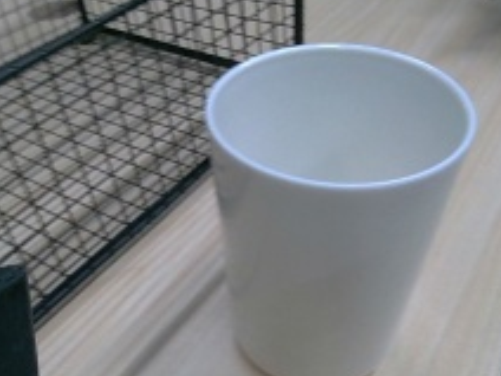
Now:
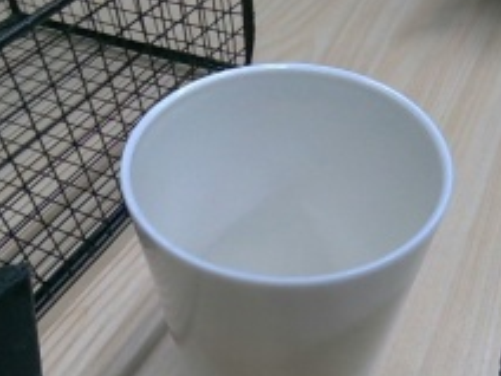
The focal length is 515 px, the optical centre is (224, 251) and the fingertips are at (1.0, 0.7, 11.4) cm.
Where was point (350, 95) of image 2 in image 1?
[392, 71]
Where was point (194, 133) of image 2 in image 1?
[254, 98]
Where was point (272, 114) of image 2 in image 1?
[323, 88]
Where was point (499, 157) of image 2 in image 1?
out of view
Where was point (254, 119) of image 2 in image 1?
[306, 91]
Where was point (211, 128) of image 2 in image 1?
[268, 96]
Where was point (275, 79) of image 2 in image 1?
[327, 57]
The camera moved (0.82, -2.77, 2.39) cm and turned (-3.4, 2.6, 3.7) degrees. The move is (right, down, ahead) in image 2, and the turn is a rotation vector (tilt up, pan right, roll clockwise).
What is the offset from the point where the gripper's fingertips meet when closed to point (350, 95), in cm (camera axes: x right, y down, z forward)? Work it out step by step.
Match in image 1: (392, 71)
Lens distortion: small
Corrected for the turn = (392, 71) rotated by (3.4, -2.6, -3.7) degrees = (357, 29)
Parallax in y = 29 - 95 = -66 px
Pixels from centre = 29 - 251 = -222 px
Depth = (focal length × move down - pixels from centre × move ahead) / parallax = (515 × (-2.77) - (-222) × 2.39) / (-66) = (-1426.55 - (-530.58)) / (-66) = -895.97 / (-66) = 13.6 cm
Right of the camera = (x - centre x) × depth / focal length = (350 - 224) × 13.6 / 515 = 3.3 cm
Down from the camera = (y - centre y) × depth / focal length = (95 - 251) × 13.6 / 515 = -4.1 cm
Offset = (right, down, depth) - fingertips = (3.3, -4.1, 13.6) - (1.0, 0.7, 11.4) = (2.3, -4.8, 2.2) cm
Is that point where the fingertips would close? no
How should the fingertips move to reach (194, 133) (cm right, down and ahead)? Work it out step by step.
Match in image 1: (254, 98)
Lens distortion: small
Corrected for the turn = (254, 98) rotated by (3.4, -2.6, -3.7) degrees = (220, 63)
Parallax in y = 63 - 133 = -70 px
Pixels from centre = 63 - 251 = -188 px
Depth = (focal length × move down - pixels from centre × move ahead) / parallax = (515 × (-2.77) - (-188) × 2.39) / (-70) = (-1426.55 - (-449.32)) / (-70) = -977.23 / (-70) = 14.0 cm
Right of the camera = (x - centre x) × depth / focal length = (194 - 224) × 14.0 / 515 = -0.8 cm
Down from the camera = (y - centre y) × depth / focal length = (133 - 251) × 14.0 / 515 = -3.2 cm
Offset = (right, down, depth) - fingertips = (-0.8, -3.2, 14.0) - (1.0, 0.7, 11.4) = (-1.8, -3.9, 2.6) cm
Is that point where the fingertips would close? no
